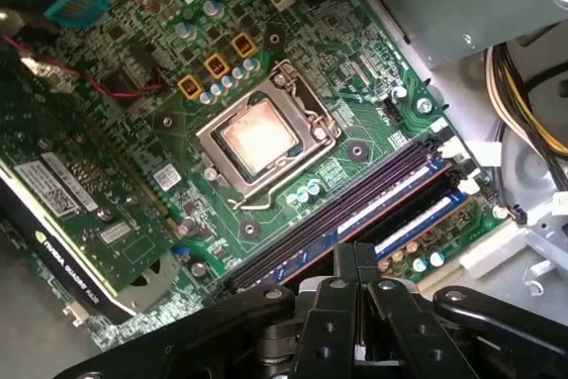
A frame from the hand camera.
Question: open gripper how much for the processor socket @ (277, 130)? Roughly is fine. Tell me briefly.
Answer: About 7 cm across.

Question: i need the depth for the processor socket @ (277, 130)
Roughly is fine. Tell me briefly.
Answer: 21 cm, roughly.

